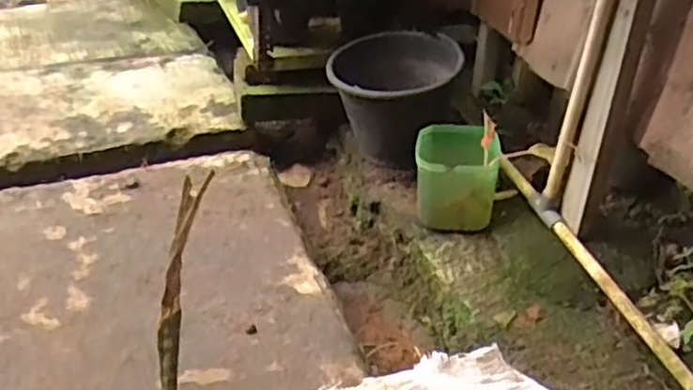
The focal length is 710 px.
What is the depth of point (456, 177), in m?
1.321
